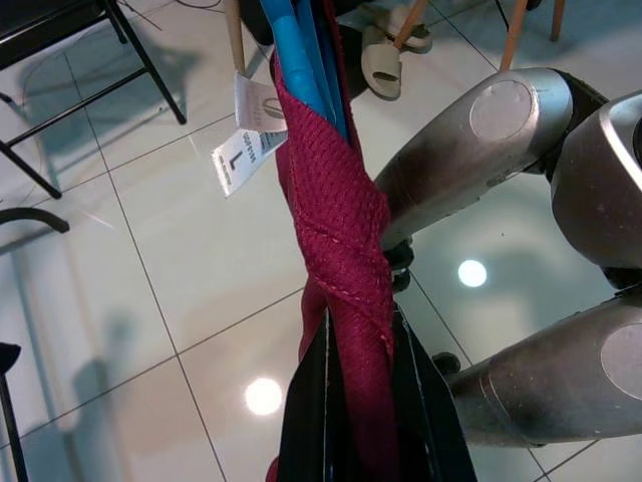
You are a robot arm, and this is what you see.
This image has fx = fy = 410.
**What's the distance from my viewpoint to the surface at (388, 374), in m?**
0.071 m

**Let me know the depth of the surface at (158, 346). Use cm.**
90.6 cm

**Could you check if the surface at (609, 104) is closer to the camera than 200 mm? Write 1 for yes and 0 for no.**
0

